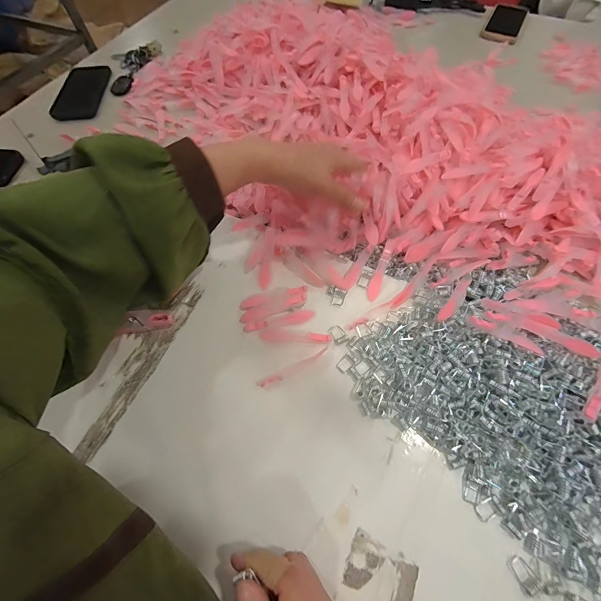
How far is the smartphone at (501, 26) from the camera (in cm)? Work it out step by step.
Edges: (512, 5), (496, 42)
Actual size across the line of sight ≈ 8.9 cm
Apparent size = √((512 − 496)² + (42 − 5)²) = 40 px
Focal length ≈ 300 px
Depth = focal length × actual size / apparent size = 300 × 8.9 / 40 = 66.8 cm
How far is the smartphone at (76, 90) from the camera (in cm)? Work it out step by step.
Edges: (50, 115), (109, 68)
Actual size across the line of sight ≈ 14.6 cm
Apparent size = √((109 − 50)² + (115 − 68)²) = 75 px
Depth = focal length × actual size / apparent size = 300 × 14.6 / 75 = 58.4 cm
